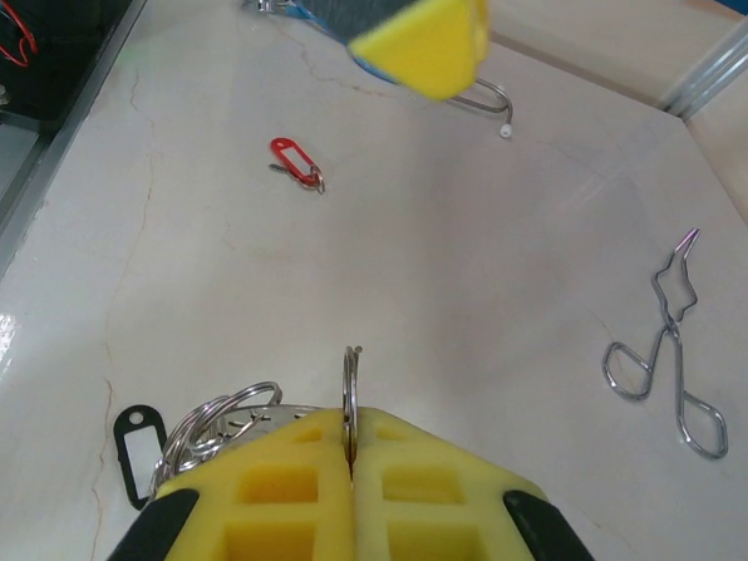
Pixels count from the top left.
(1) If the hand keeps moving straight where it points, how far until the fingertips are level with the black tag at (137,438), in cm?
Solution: approx. 10 cm
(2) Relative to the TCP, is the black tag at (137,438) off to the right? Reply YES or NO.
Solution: NO
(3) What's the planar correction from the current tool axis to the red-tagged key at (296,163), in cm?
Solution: left 4 cm; down 3 cm
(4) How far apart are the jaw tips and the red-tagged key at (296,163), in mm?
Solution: approx. 296 mm
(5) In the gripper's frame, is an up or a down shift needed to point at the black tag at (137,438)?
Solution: down
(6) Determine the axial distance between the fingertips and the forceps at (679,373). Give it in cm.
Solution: approx. 24 cm
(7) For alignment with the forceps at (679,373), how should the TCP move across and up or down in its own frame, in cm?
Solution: right 26 cm; down 18 cm
